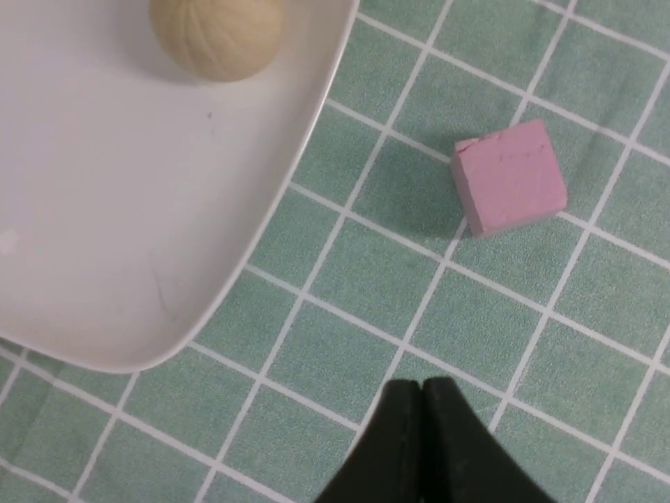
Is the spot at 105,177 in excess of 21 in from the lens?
No
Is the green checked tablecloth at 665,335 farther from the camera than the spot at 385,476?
Yes
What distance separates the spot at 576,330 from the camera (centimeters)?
25.3
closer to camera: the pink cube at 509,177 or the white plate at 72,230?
pink cube
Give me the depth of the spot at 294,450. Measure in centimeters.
26.1
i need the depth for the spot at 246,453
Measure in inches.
10.4
